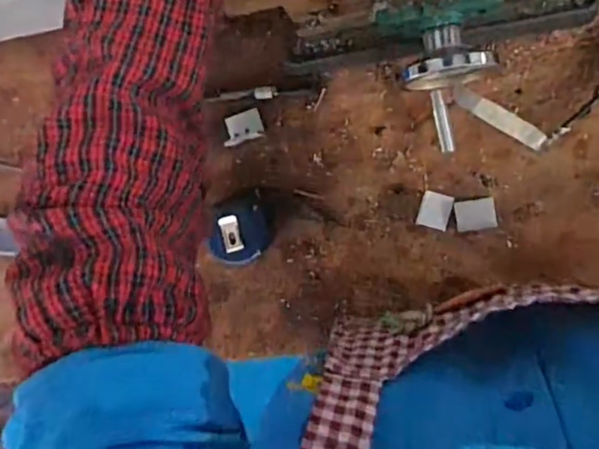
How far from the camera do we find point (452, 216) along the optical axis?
0.590m

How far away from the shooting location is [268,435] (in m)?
0.254

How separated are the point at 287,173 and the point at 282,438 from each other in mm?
395

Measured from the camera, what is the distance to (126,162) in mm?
327

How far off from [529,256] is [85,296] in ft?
1.440

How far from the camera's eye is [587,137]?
56.6 centimetres

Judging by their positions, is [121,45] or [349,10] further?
[349,10]

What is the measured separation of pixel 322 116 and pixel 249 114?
0.076 metres

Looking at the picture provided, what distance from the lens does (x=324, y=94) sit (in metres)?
0.611

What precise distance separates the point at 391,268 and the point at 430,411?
33.3 cm

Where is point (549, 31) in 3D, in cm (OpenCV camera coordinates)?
(24.7, -19.2, 56.9)

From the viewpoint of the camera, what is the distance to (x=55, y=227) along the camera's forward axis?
29.6 centimetres

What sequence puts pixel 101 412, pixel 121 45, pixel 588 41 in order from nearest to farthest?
pixel 101 412, pixel 121 45, pixel 588 41

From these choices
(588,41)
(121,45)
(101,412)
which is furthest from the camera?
(588,41)

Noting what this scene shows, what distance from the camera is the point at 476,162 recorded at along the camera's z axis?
0.588 metres

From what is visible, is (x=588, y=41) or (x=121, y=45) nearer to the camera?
(x=121, y=45)

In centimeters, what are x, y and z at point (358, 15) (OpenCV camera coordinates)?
(5.3, -18.8, 52.6)

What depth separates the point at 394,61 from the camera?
596 mm

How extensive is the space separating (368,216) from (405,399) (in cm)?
33.3

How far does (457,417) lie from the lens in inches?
10.71

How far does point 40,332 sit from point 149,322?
4.9cm

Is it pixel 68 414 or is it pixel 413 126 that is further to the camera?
pixel 413 126

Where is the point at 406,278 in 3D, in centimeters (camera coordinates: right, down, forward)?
(11.0, 5.6, 60.3)
